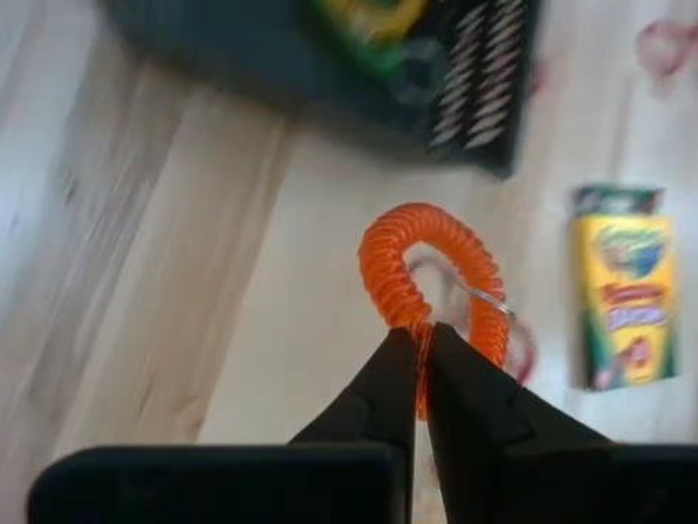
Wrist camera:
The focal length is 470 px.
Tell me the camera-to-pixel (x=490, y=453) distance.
Around 2.4 inches.

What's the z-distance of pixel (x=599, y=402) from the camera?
Around 10.1 inches.

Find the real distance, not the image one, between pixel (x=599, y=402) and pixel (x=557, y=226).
Around 4.1 inches.

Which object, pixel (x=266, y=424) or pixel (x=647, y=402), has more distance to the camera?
Pixel (x=647, y=402).

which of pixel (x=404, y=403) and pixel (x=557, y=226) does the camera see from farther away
Pixel (x=557, y=226).

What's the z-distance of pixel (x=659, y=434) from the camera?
Around 10.8 inches.

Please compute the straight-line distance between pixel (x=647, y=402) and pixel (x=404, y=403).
Around 10.8 inches.

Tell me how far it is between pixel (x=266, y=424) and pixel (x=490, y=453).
Around 5.6 inches.

